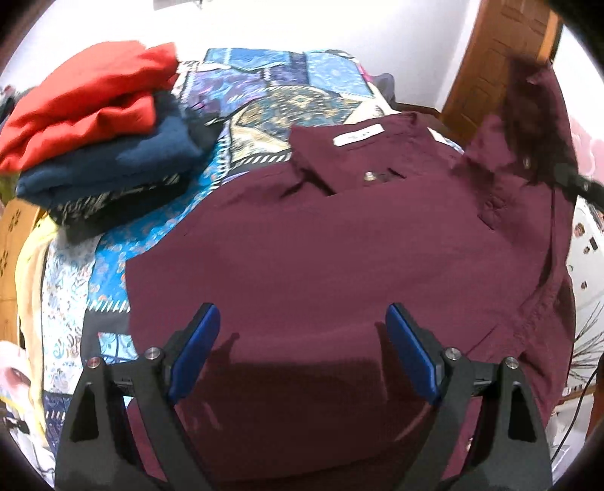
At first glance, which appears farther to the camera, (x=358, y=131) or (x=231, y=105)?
(x=231, y=105)

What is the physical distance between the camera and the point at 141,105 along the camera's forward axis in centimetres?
16.2

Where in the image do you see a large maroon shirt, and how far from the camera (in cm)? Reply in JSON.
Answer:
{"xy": [321, 242], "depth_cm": 18.7}

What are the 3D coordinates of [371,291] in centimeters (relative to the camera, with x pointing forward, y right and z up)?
(15.3, 4.7, -3.3)

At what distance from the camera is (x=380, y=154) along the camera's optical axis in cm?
24.8

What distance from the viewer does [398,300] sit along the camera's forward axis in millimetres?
145

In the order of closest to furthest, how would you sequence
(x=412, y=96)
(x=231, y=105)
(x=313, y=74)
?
1. (x=231, y=105)
2. (x=313, y=74)
3. (x=412, y=96)

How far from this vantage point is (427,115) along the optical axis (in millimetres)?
1732

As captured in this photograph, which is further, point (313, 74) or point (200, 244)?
point (313, 74)

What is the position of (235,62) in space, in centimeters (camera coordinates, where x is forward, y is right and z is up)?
(48.8, -19.2, 51.3)

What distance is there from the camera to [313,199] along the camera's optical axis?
0.223m

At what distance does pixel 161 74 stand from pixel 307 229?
24.1 cm

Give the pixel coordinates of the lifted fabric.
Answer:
(529, 113)

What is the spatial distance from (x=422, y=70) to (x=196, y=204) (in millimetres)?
2110

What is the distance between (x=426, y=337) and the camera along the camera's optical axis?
0.080m

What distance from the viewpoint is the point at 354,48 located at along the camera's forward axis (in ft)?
3.696

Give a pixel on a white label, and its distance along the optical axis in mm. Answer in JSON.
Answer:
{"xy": [359, 134], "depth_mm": 268}

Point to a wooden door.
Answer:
[502, 57]

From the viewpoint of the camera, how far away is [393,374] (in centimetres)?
11.4

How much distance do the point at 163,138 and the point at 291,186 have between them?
0.154 metres

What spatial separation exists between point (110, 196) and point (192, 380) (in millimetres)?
266
